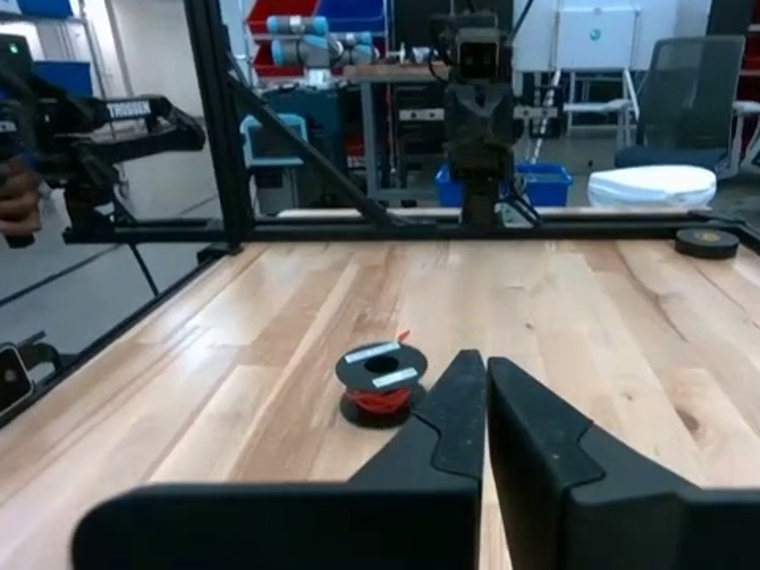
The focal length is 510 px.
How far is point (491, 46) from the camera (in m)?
0.54
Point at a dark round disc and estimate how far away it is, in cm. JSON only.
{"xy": [700, 243], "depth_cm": 65.6}
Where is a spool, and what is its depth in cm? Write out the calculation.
Position in the image: (380, 371)
Opposite edges: (381, 342), (381, 428)
Apparent span = 428 - 342 = 86 px
Physical span ≈ 6.5 cm
Distance from the camera = focal length * physical span / apparent span = 510 * 6.5 / 86 = 38.5 cm
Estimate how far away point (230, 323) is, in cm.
51.9
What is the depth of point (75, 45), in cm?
397.8
